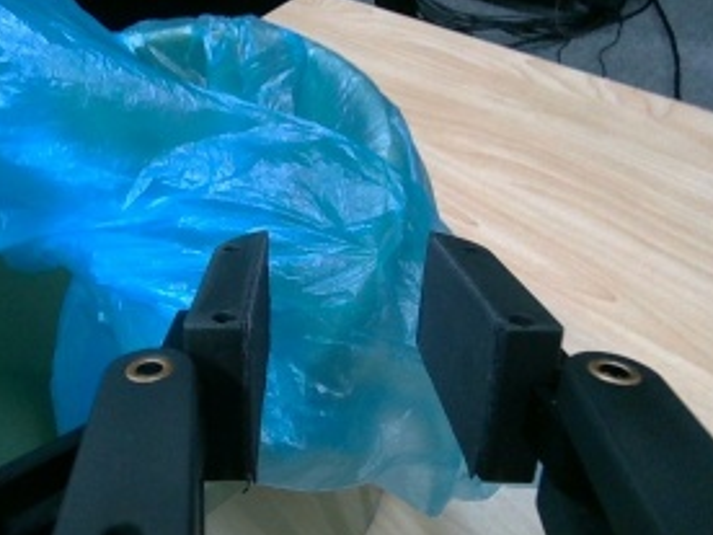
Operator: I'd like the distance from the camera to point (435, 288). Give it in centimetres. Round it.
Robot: 10 cm
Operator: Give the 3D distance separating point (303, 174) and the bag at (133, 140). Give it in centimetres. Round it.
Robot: 5 cm
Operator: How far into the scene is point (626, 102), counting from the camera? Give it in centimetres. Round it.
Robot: 46 cm
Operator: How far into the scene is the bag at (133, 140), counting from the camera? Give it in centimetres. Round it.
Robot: 16 cm
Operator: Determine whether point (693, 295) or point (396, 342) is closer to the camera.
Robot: Point (396, 342)
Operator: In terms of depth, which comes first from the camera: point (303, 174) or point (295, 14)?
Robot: Point (303, 174)
